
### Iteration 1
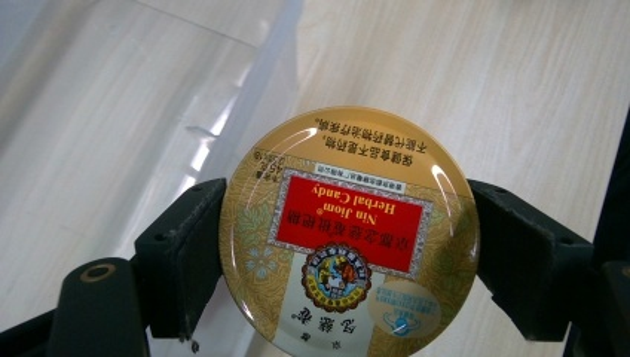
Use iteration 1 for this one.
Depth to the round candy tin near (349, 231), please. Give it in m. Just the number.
0.081
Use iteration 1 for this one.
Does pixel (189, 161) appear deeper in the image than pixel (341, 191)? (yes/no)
yes

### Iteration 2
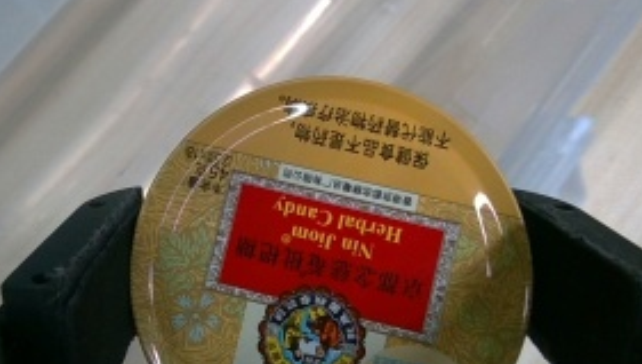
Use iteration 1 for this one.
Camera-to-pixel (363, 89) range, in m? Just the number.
0.240
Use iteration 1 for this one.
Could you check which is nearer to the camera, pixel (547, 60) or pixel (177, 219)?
pixel (177, 219)
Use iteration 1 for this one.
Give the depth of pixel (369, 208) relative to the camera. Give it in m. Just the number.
0.082
